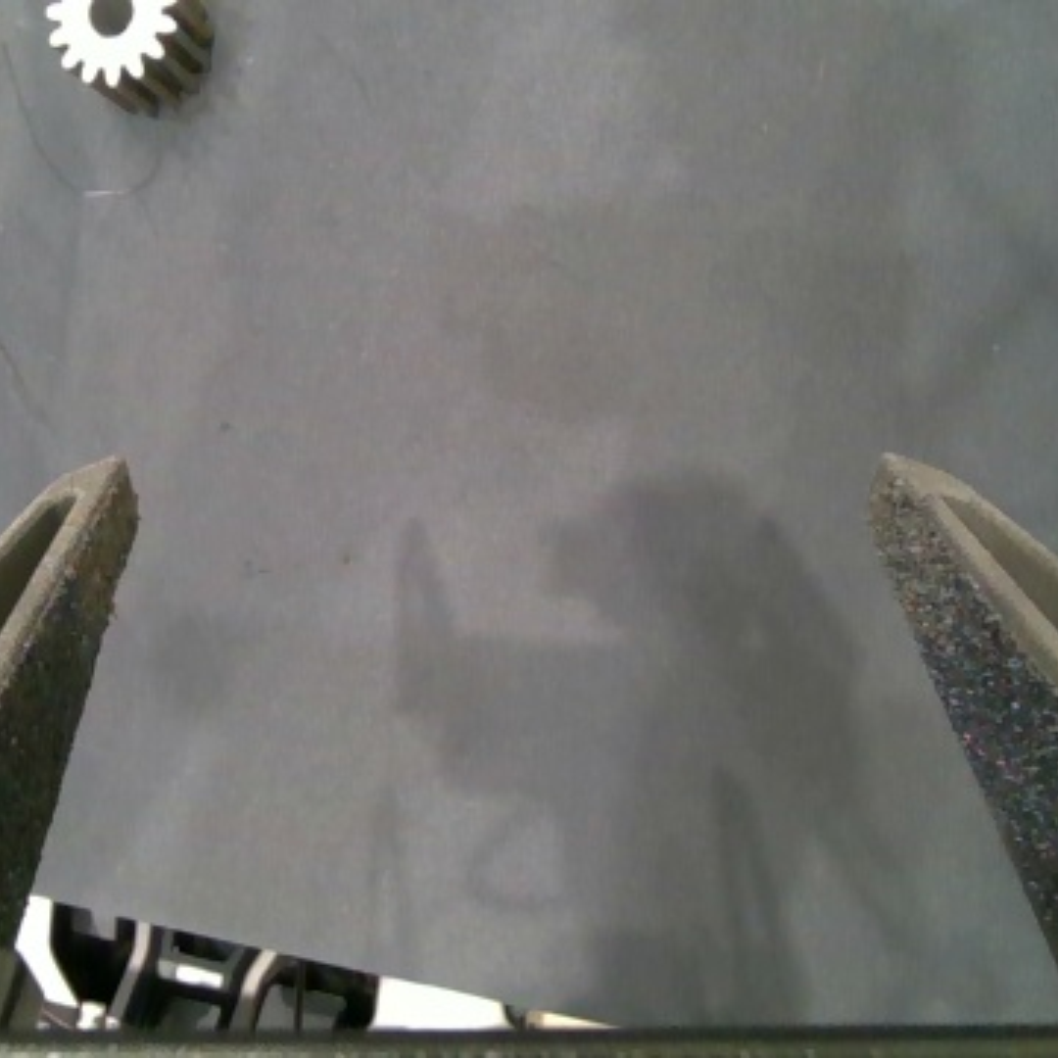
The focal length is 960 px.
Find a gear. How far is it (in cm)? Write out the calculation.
Pixel: (142, 60)
Edge pixels: (63, 57), (207, 57)
Apparent size = 207 - 63 = 144 px
Physical size ≈ 4.2 cm
Depth = focal length · physical size / apparent size = 960 · 4.2 / 144 = 28.0 cm
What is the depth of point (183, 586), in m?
0.307
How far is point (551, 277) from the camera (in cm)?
27.7
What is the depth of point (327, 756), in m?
0.299
